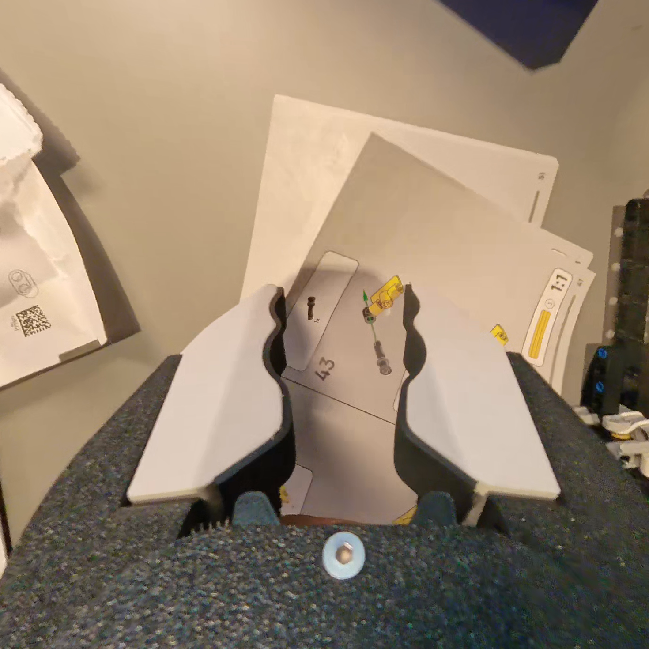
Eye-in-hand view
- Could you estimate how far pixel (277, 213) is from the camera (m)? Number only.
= 0.15
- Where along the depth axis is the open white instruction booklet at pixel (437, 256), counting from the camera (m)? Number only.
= 0.16
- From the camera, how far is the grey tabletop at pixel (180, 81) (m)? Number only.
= 0.15
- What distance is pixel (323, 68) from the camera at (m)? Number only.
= 0.14
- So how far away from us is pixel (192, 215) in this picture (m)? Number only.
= 0.16
